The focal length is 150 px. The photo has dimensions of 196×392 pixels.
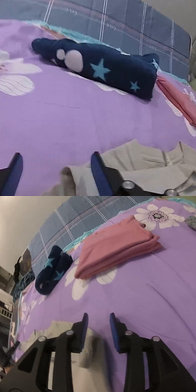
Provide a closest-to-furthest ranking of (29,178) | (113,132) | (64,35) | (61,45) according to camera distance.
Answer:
(29,178) < (113,132) < (61,45) < (64,35)

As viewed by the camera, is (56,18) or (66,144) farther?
(56,18)

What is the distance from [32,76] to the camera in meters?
0.271

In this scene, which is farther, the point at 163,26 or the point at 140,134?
the point at 163,26

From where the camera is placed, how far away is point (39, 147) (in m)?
0.160

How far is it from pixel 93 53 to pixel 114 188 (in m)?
0.364

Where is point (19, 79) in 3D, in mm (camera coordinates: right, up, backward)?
(-137, 35, -248)

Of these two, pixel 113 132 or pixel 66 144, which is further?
pixel 113 132

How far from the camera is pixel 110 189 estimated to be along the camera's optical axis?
73mm

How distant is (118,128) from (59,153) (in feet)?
0.375

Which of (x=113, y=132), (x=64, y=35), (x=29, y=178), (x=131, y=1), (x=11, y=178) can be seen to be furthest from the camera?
(x=131, y=1)

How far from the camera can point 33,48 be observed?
436mm

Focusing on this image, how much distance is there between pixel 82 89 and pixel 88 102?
35mm

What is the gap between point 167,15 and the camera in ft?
3.951

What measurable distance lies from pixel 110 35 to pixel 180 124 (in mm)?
662

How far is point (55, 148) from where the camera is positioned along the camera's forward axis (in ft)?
0.550

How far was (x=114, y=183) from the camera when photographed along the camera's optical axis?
79mm

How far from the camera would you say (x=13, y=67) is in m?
0.289

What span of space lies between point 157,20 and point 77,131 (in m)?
1.180

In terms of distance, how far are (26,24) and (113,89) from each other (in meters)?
0.396

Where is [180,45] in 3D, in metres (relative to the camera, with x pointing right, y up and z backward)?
(0.742, 0.461, -1.149)

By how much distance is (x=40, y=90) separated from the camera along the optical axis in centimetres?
24.4

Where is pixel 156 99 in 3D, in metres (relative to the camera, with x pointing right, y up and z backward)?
(0.167, -0.001, -0.420)
